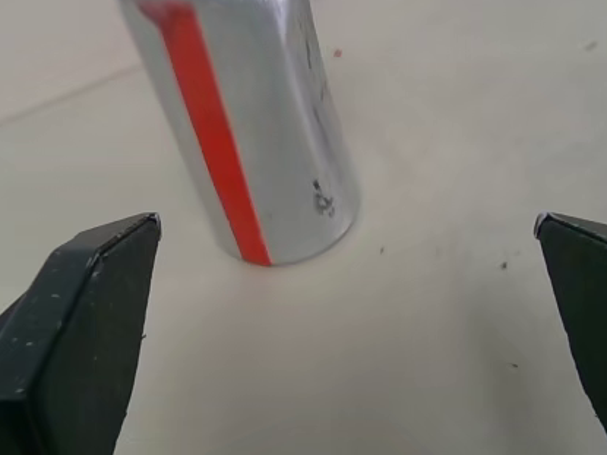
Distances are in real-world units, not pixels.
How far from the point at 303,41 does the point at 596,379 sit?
0.338 ft

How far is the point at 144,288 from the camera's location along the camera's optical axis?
0.308 ft

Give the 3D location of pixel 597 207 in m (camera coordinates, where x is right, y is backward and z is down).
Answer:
(0.094, -0.185, -0.007)

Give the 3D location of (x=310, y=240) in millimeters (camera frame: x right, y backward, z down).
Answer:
(2, -182, 4)

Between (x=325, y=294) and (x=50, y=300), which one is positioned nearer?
(x=50, y=300)

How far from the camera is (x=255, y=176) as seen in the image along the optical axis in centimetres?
16.0

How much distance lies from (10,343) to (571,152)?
0.192m

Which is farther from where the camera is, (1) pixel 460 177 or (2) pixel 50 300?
(1) pixel 460 177

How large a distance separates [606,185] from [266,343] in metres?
0.123

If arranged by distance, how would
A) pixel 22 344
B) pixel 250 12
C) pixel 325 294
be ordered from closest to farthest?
pixel 22 344
pixel 250 12
pixel 325 294

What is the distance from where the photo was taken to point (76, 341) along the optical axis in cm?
6.7

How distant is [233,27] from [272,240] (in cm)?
6.9

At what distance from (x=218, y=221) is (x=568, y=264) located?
0.108m

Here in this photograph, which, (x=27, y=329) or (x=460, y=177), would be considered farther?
(x=460, y=177)

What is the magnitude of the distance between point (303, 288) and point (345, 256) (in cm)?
1.8

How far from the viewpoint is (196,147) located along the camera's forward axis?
15.6cm

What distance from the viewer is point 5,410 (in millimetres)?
58

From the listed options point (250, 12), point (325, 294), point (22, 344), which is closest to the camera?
point (22, 344)

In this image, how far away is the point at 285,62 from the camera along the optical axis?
0.468 feet

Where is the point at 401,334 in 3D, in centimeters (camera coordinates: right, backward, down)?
(2.7, -16.1, 2.9)

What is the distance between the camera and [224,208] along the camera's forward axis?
0.558 ft

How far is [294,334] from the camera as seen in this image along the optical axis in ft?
0.547

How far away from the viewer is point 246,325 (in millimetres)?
171
